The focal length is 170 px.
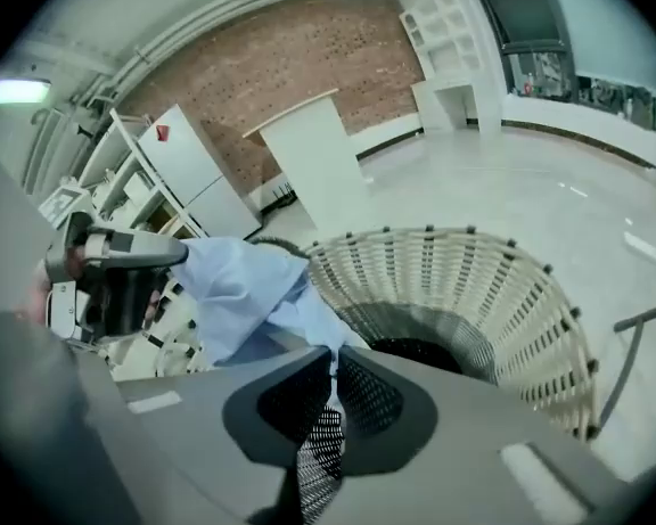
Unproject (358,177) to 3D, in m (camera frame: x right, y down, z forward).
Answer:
(0.196, -0.570, 1.065)

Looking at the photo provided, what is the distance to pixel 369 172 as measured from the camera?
5.232ft

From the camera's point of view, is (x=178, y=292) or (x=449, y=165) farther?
(x=178, y=292)

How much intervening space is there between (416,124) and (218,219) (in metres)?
2.982

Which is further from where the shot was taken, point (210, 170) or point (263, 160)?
point (263, 160)

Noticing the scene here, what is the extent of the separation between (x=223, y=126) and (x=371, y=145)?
1.909 meters

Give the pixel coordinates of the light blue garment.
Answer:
(245, 286)

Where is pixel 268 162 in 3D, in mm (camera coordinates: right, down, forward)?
(-754, -1244, 1921)

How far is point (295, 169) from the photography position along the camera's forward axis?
94.7 cm

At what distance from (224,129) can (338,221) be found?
6.095 ft

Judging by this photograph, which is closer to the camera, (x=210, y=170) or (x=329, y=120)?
(x=329, y=120)

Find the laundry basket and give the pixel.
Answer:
(497, 288)

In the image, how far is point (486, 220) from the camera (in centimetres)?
56.4

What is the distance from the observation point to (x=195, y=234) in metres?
1.509

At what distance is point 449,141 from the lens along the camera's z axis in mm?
1402

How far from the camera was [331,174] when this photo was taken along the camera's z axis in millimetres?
1018

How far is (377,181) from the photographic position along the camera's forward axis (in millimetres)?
1341

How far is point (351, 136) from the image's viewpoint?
1.979 m

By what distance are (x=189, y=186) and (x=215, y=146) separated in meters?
0.724
